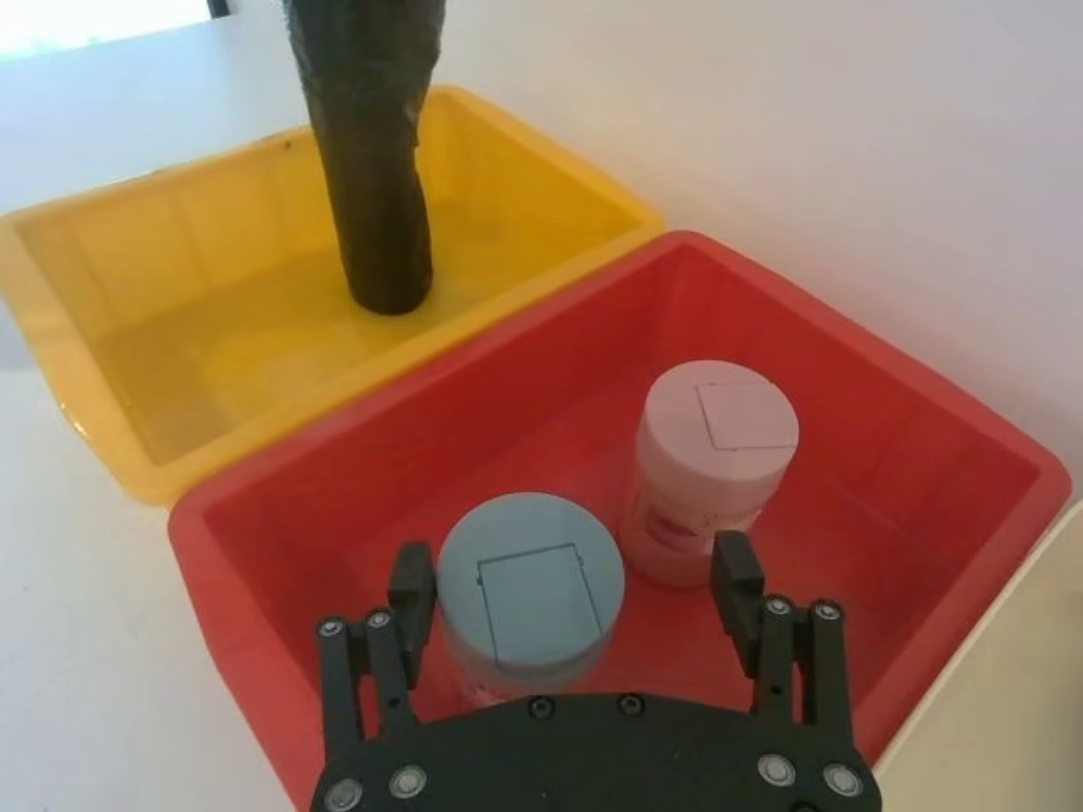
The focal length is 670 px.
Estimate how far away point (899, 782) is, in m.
0.219
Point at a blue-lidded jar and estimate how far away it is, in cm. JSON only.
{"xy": [530, 586], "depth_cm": 16.5}
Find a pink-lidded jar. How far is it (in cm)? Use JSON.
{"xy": [711, 447], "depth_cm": 19.9}
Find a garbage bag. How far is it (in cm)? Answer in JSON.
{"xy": [371, 153], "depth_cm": 27.2}
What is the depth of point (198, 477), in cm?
20.0
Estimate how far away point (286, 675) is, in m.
0.164
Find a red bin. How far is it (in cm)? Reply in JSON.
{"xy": [950, 510], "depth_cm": 24.7}
